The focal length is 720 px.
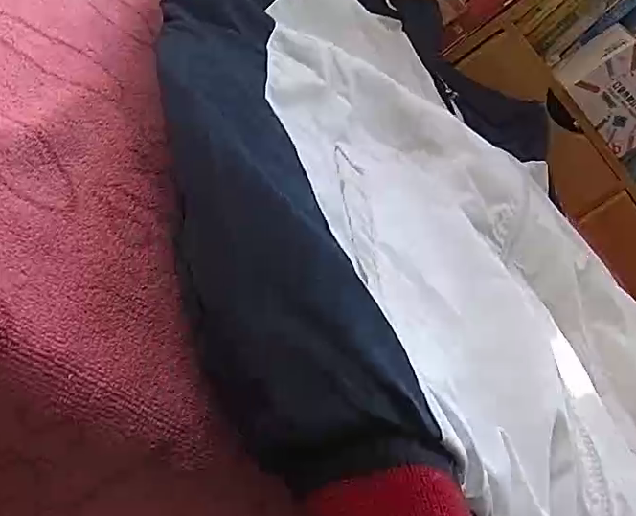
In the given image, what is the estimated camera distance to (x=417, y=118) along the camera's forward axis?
0.367 m

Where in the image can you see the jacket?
(450,258)

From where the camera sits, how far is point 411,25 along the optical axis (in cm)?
55.1

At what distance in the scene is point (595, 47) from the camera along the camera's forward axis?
71.3 cm

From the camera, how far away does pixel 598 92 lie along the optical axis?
705mm

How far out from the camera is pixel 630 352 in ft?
1.476
